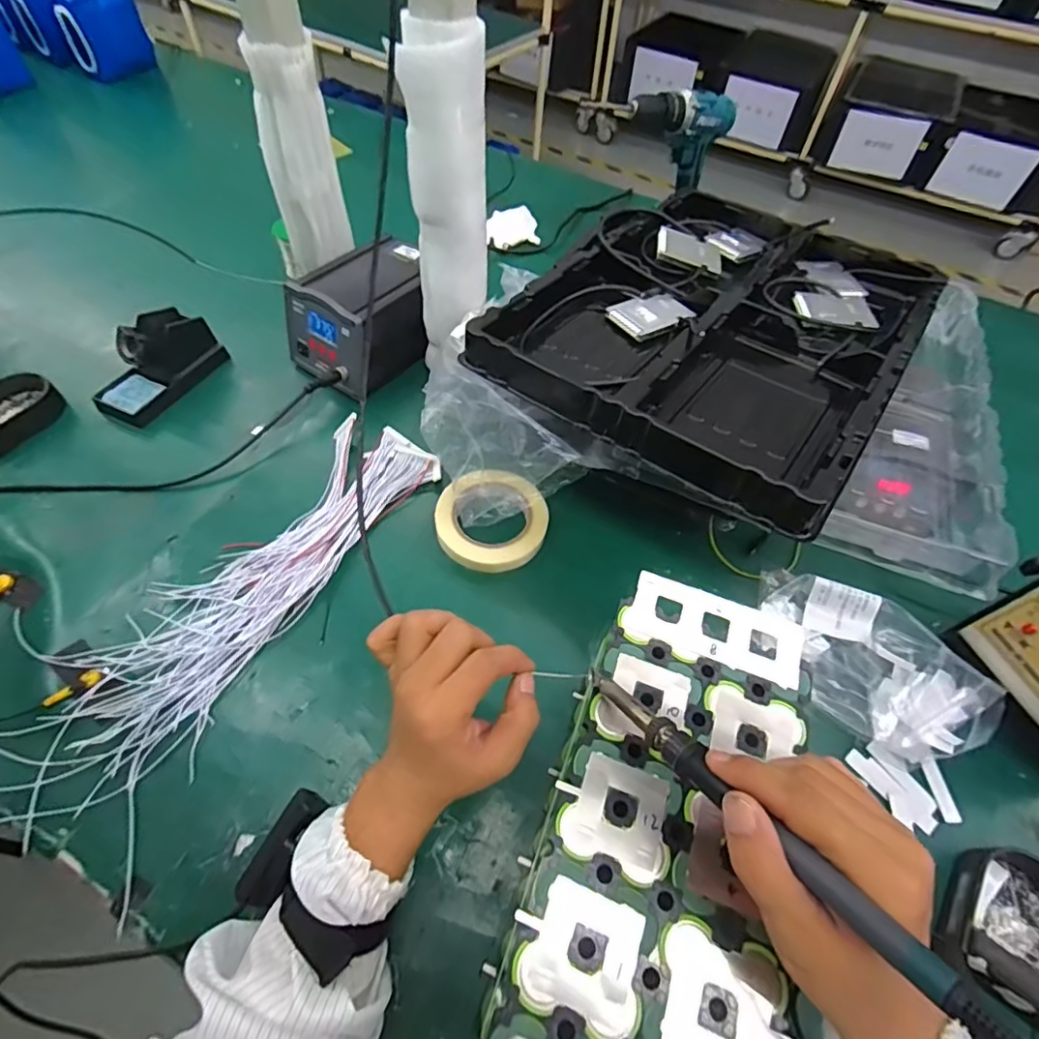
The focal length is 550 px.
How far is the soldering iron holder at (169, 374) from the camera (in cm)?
67.7
